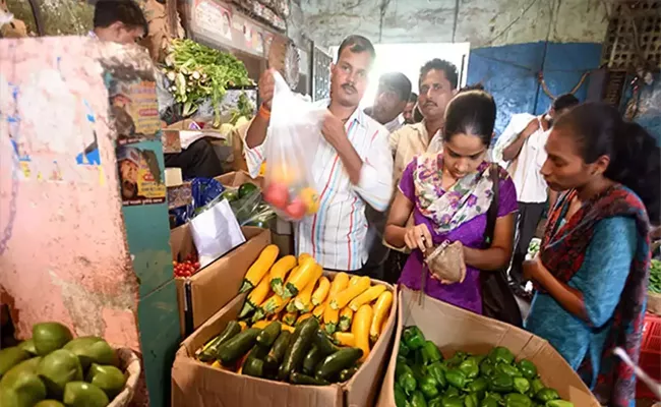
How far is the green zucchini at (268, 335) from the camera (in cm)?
102.4
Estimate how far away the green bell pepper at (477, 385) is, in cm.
105.1
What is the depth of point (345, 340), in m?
1.106
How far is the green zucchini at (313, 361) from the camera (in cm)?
95.3
